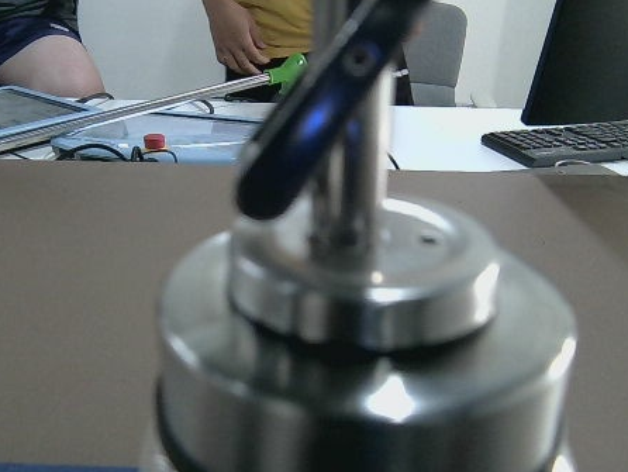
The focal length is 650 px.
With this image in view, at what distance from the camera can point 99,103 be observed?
116.6 cm

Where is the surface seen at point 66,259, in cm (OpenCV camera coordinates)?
(-16.9, 1.6, 43.9)

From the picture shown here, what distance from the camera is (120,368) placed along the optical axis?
1.093ft

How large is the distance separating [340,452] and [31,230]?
1.349 ft

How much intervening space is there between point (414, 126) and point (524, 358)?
41.48 inches

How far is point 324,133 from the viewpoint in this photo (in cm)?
13.1

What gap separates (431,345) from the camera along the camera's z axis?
0.480ft

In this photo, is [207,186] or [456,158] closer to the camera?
[207,186]

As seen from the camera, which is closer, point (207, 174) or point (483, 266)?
point (483, 266)

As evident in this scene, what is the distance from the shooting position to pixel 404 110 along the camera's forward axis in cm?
126.9

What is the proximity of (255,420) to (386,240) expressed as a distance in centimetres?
5.3

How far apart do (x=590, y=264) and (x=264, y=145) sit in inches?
15.56

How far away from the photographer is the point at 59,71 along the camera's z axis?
1.38 metres

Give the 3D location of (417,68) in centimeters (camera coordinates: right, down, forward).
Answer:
(25.1, -40.7, 159.9)

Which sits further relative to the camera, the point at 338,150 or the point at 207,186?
the point at 207,186

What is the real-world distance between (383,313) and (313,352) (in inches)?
0.70

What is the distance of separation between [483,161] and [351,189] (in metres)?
0.89

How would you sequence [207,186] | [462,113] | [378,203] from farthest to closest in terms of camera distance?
[462,113], [207,186], [378,203]

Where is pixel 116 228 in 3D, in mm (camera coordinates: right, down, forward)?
(-150, -5, 487)

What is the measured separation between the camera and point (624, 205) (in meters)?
0.58

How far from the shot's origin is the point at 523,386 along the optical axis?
14.4 centimetres

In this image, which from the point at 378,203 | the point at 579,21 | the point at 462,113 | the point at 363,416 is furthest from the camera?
the point at 462,113

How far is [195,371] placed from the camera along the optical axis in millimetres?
144
